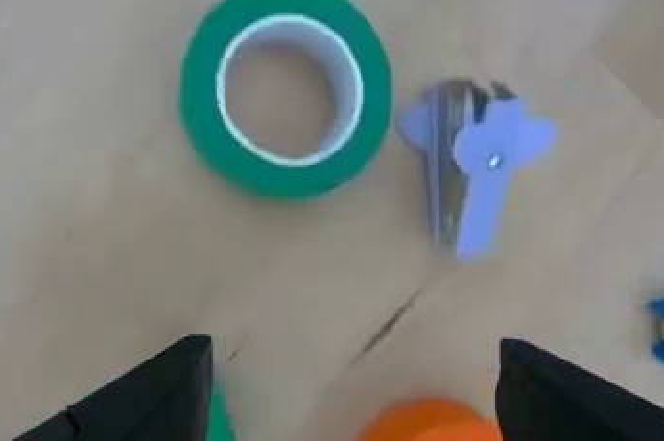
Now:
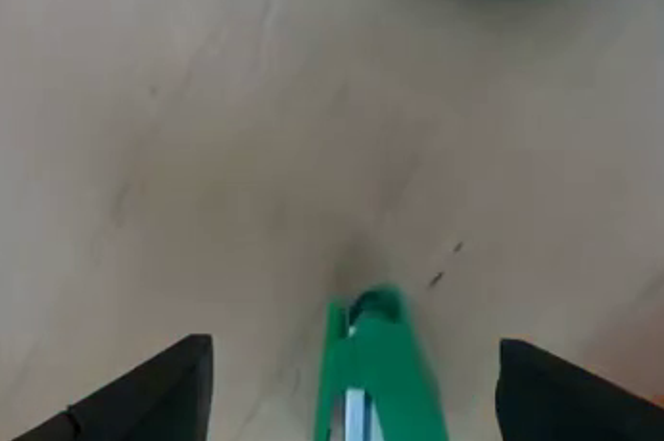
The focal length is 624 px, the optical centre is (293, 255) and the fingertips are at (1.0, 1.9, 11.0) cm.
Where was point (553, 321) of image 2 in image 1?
[300, 382]
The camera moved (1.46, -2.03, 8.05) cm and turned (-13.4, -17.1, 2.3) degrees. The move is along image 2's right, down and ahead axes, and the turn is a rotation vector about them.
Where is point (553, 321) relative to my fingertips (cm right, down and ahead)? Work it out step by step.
Match in image 1: (300, 382)
Lens distortion: small
Without the rotation = (300, 382) rotated by (13.4, 17.1, -2.3) degrees = (494, 232)
Disparity in y = 232 - 321 = -89 px
Pixels from centre = 232 - 255 = -23 px
Depth = (focal length · move down - pixels from centre · move ahead) / disparity = (624 · (-2.03) - (-23) · 8.05) / (-89) = (-1266.72 - (-185.15)) / (-89) = -1081.57 / (-89) = 12.2 cm
Right of the camera = (x - centre x) · depth / focal length = (553 - 293) · 12.2 / 624 = 5.1 cm
Down from the camera = (y - centre y) · depth / focal length = (321 - 255) · 12.2 / 624 = 1.3 cm
Offset = (right, down, depth) - fingertips = (5.1, 1.3, 12.2) - (1.0, 1.9, 11.0) = (4.1, -0.6, 1.2) cm
Between the fingers? maybe
